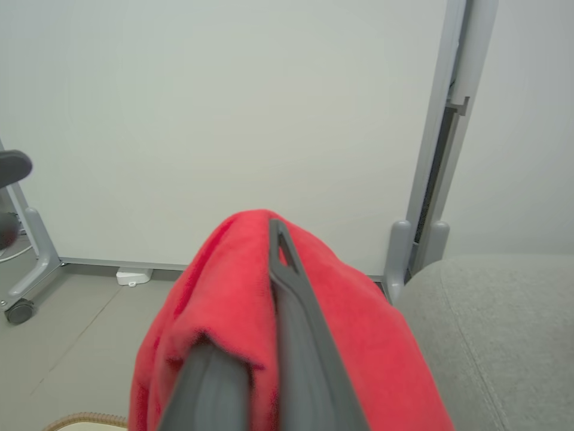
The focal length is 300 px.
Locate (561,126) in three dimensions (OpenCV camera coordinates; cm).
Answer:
(50.2, -16.3, 54.5)

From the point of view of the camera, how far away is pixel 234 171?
643mm

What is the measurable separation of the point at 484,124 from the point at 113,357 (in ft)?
2.965

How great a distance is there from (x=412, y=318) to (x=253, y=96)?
462mm

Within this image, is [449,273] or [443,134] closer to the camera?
[449,273]

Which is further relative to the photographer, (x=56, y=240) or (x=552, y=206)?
(x=56, y=240)

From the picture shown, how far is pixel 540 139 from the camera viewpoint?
1.841 feet

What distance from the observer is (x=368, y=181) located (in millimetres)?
634

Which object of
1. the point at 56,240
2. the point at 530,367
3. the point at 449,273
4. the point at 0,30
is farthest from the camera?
the point at 56,240

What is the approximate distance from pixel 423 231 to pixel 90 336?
0.832 m

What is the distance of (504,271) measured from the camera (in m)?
0.358

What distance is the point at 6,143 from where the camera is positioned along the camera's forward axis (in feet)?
2.121

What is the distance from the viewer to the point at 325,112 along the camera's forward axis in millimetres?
570

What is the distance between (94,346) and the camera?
64.8cm

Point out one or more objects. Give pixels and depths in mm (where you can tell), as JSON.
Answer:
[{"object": "garment", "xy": [222, 282]}, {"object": "seat", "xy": [515, 311], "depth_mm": 297}]

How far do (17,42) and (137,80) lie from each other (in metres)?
0.267

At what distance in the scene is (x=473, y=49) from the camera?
0.503 m

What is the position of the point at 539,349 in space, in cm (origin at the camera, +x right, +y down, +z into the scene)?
(21.7, 11.5, 25.7)
